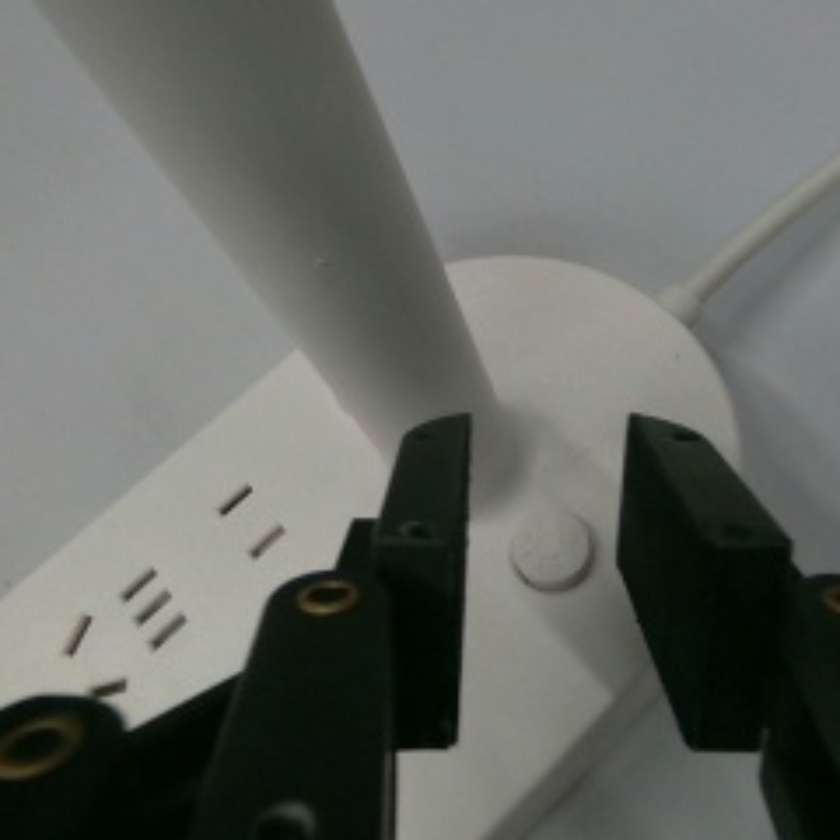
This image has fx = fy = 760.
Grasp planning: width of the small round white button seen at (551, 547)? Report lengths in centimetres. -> 1.4
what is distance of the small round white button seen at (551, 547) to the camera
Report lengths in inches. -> 5.1
